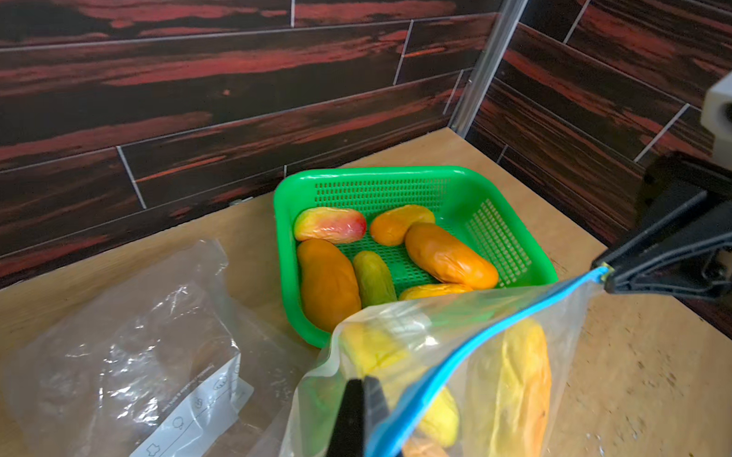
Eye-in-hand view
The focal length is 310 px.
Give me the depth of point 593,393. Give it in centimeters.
Its depth is about 45.2 cm.
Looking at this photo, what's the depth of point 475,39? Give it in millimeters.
Maybe 674 mm.
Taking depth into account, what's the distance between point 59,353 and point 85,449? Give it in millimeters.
Best guess: 109 mm.
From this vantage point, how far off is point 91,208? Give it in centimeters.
Around 37.8 cm.
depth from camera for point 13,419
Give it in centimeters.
Roughly 30.5 cm from the viewpoint.
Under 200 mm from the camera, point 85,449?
No
